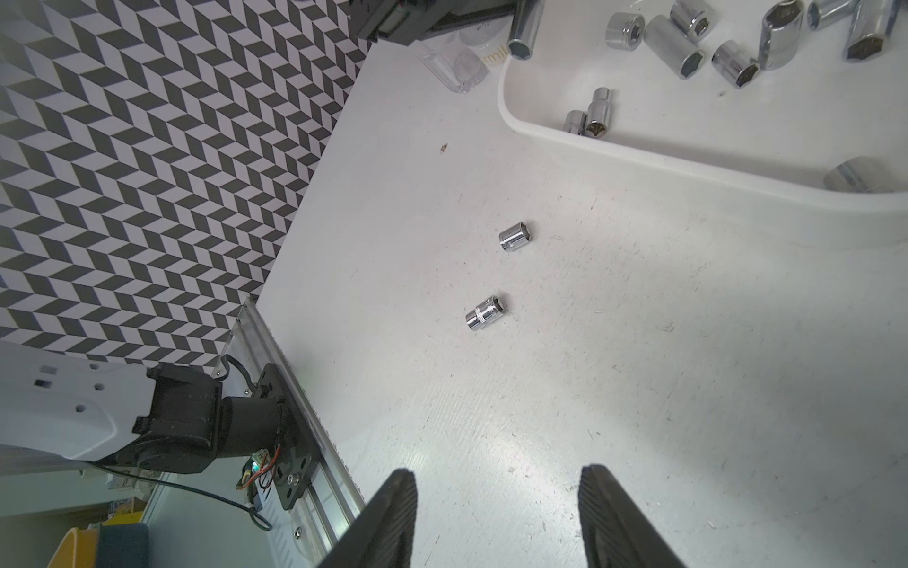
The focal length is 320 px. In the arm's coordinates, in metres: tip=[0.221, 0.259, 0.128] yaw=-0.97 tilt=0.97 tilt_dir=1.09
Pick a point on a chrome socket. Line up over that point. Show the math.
Chrome socket: at (667, 40)
Spot straight below the gripper: (591, 450)
Gap right in the image ≈ 0.081 m
Gap up in the image ≈ 0.238 m
Image right, in the arm's axes = (cos(yaw), sin(yaw)) = (cos(-0.97), sin(-0.97)) = (0.565, -0.825)
Image up, in the arm's axes = (-sin(yaw), cos(yaw)) = (0.825, 0.565)
Move = gap right · image right + gap up · image up = 0.081 · (0.565, -0.825) + 0.238 · (0.825, 0.565) = (0.242, 0.068) m
Goal = tip + move = (0.221, 0.259) + (0.242, 0.068) = (0.463, 0.327) m
Distance to move = √(0.242² + 0.068²) = 0.251 m
Lined up before moving (within 0.02 m)? 0.251 ≥ 0.02, so no
